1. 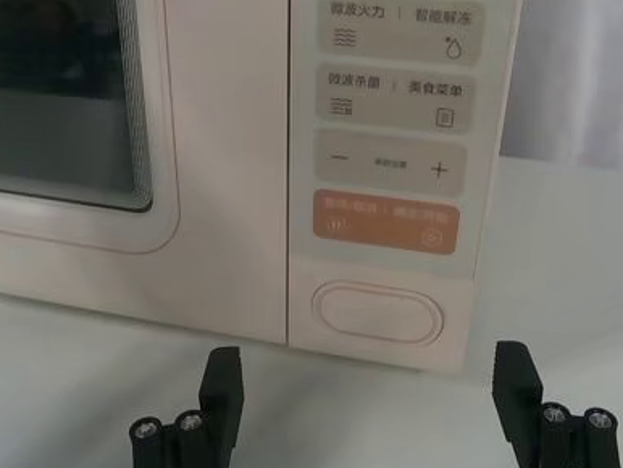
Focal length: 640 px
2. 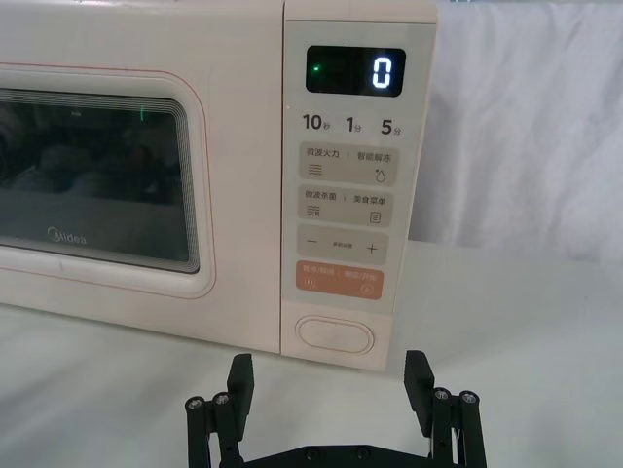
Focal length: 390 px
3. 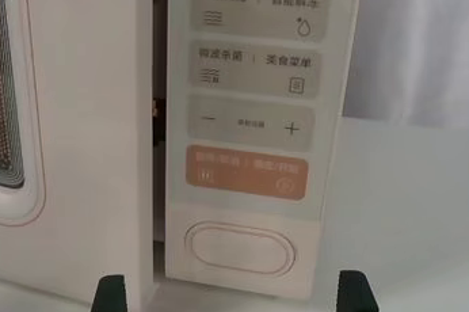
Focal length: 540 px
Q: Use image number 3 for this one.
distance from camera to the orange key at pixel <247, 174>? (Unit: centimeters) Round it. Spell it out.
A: Twenty-six centimetres
